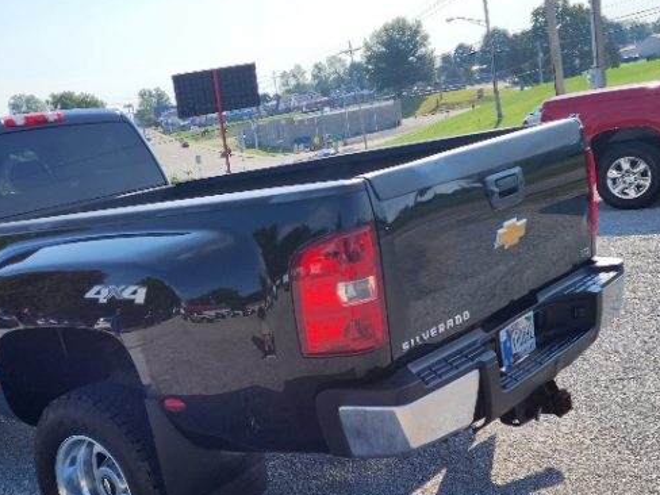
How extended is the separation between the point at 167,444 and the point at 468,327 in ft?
3.91

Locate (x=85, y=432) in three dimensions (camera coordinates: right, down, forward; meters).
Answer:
(-0.95, 0.72, 2.85)

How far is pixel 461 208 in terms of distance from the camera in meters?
2.83

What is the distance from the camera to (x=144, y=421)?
2.82 meters

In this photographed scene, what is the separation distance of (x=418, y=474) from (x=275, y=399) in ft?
5.19

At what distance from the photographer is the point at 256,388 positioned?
2536mm

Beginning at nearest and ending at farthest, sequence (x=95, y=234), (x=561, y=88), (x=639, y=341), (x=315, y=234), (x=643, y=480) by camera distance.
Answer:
(x=315, y=234) < (x=95, y=234) < (x=643, y=480) < (x=639, y=341) < (x=561, y=88)

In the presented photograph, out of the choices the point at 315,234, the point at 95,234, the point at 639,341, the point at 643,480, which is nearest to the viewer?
the point at 315,234

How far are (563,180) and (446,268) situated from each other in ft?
3.55

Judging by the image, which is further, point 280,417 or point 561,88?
point 561,88

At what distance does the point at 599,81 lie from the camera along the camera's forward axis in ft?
82.3

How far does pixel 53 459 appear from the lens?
3.04 meters

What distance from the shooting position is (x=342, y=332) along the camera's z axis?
2.43 meters

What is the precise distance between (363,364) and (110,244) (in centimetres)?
105

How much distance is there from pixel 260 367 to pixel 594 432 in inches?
92.2

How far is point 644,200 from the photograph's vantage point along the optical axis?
1068 centimetres

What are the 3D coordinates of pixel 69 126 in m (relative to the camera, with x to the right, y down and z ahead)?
(-1.59, -0.74, 4.55)

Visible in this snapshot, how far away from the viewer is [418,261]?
2602 mm

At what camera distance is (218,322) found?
98.9 inches

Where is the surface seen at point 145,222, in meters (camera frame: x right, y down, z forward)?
(-0.67, -0.09, 2.72)

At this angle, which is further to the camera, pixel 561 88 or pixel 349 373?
pixel 561 88

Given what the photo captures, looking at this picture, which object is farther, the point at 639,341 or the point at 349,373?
the point at 639,341

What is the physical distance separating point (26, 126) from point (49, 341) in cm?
166
